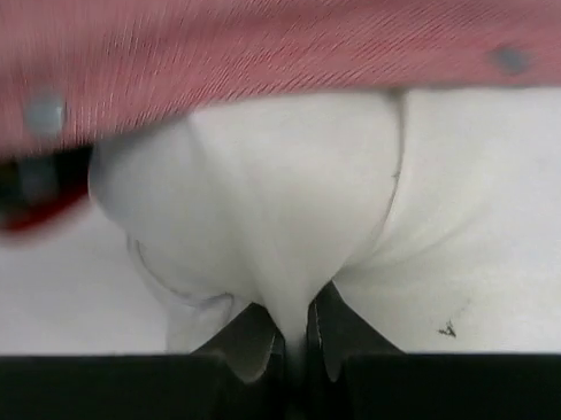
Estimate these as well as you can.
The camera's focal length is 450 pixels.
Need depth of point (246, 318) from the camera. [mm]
99 mm
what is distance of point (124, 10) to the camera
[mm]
135 mm
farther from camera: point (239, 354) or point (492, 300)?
Point (492, 300)
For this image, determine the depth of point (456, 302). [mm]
167 mm
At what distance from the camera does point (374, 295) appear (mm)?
165 mm
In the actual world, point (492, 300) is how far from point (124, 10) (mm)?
162 mm
